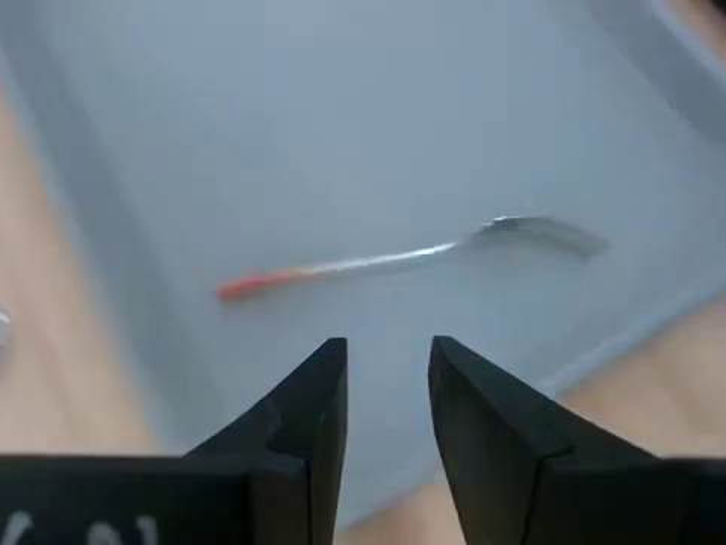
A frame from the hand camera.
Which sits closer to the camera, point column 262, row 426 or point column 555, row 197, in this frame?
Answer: Point column 262, row 426
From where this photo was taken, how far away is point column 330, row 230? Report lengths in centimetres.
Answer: 28.9 centimetres
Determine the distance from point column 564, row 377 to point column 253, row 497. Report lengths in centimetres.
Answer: 24.2 centimetres
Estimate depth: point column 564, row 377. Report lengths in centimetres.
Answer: 24.8 centimetres
